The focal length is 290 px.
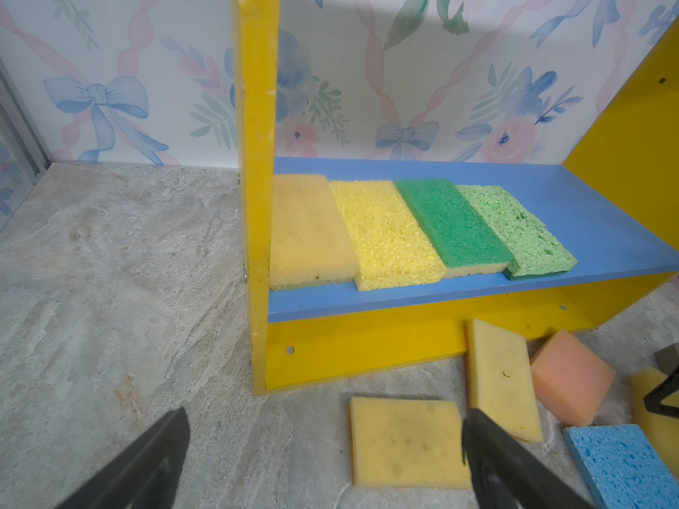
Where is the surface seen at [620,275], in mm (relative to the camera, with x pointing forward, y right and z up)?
(320, 298, -21)

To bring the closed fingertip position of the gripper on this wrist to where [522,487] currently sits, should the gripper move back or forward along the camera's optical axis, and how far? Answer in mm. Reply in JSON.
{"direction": "back", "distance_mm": 25}

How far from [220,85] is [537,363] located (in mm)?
610

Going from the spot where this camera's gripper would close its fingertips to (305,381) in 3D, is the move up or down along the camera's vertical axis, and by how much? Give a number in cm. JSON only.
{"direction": "down", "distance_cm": 7.4}

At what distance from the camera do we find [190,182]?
0.49 meters

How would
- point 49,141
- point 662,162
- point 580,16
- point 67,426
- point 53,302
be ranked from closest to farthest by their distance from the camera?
1. point 67,426
2. point 53,302
3. point 662,162
4. point 49,141
5. point 580,16

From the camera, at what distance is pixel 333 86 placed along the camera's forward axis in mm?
533

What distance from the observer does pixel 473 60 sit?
1.866ft

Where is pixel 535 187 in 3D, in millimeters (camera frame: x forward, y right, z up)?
(409, 267, 85)

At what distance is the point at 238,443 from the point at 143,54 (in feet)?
1.74

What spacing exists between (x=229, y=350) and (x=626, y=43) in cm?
91.0

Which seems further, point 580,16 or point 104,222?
point 580,16

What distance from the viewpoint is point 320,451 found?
269 millimetres

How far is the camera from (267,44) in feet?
0.30

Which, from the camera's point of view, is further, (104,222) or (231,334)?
(104,222)

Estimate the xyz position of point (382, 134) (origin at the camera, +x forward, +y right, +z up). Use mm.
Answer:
(619, 88, 238)

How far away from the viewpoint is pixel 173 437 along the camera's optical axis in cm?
8.1

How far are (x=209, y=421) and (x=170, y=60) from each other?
0.50 meters

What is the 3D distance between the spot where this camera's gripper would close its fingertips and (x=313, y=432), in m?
0.22

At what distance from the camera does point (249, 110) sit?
0.10 metres

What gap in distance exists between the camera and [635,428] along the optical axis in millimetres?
326

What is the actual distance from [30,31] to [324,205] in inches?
19.93

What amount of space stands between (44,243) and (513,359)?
0.62 meters

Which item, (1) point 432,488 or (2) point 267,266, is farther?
(1) point 432,488

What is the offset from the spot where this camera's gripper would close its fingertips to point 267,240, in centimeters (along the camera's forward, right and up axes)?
(5.5, -3.2, 6.0)

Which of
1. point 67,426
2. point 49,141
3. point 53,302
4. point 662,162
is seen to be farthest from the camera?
point 49,141

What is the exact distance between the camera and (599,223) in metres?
0.38
